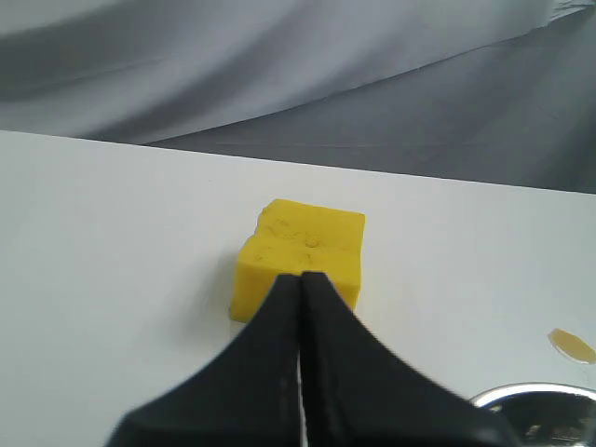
please estimate depth for the spot at (220,137)
Tell me briefly.
=> Roughly 44.1 inches.
Distance, the spot at (267,106) to the spot at (220,137)? Tell me briefly.
=> About 5.6 inches, straight-line.
farther from camera: the spot at (24,394) or the spot at (481,178)? Tell me briefly.
=> It's the spot at (481,178).
Need depth of the spot at (231,244) from the camera. Tell me briefly.
=> Maybe 19.0 inches.
Given the spot at (143,14) and the spot at (291,131), return the one closer to the camera. Tell me briefly.
=> The spot at (143,14), by the look of it.
Let me know the depth of the spot at (267,106). Tell me briefly.
=> Somewhere near 42.3 inches.
Judging from the image, how far is the spot at (24,394) from the spot at (291,131)? Tell me briefly.
=> I'd say 34.4 inches.
If you measured straight from the spot at (481,178) to the spot at (231,244) with a ruler, what would you get? Tell me briefly.
=> roughly 33.8 inches
